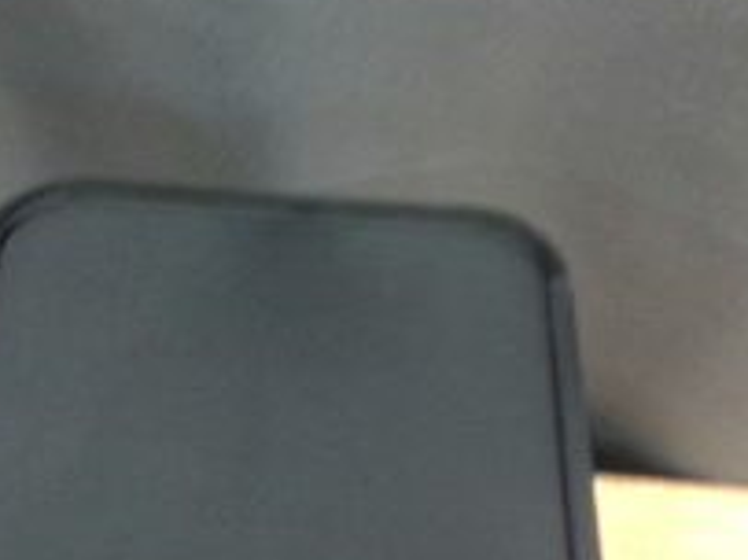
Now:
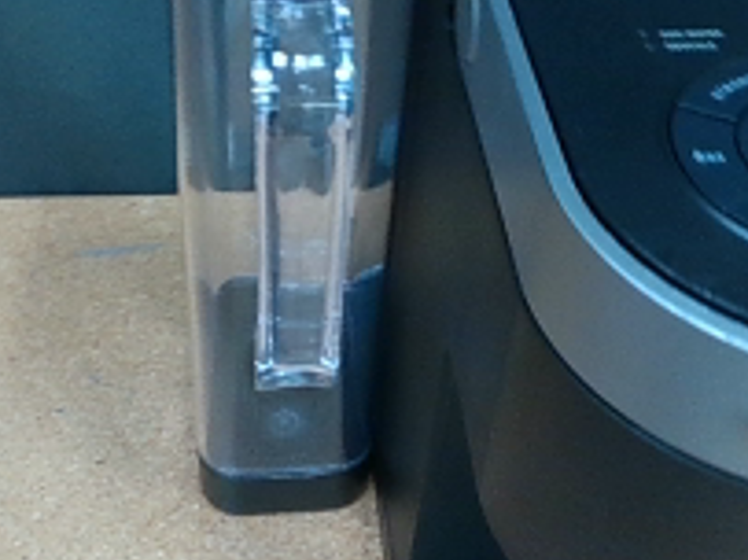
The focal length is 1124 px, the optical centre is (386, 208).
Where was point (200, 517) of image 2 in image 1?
out of view
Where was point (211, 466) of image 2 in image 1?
out of view
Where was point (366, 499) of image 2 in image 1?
out of view
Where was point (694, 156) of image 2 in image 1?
out of view
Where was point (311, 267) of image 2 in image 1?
out of view
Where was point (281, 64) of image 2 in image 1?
out of view
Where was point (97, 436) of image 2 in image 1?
out of view
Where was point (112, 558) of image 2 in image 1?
out of view
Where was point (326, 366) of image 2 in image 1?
out of view
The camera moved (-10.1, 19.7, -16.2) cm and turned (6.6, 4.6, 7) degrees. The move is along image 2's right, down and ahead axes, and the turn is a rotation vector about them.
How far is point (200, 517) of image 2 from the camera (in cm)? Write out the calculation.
Same point in image 1: out of view, so can't triangulate
Estimated depth ≈ 50.2 cm
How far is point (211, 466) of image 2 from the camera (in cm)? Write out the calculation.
Same point in image 1: out of view, so can't triangulate
Estimated depth ≈ 48.8 cm
